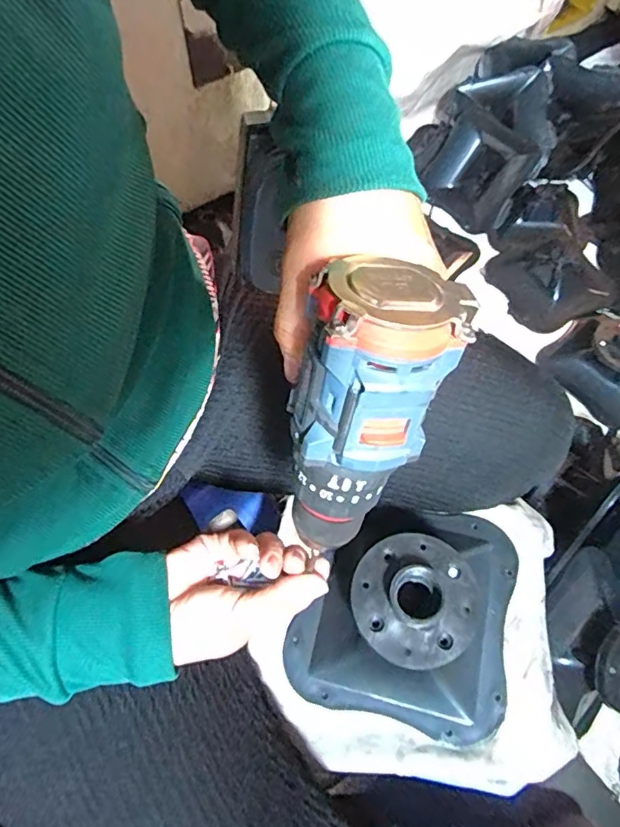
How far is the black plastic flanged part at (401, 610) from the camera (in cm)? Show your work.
Edge pixels: (436, 512), (437, 741)
Physical size ≈ 18.6 cm
Size in pixels = √((437 − 436)² + (741 − 512)²) = 229 px
Focal length ≈ 530 px
Distance = focal length × physical size ÷ size in pixels = 530 × 18.6 ÷ 229 = 43.0 cm
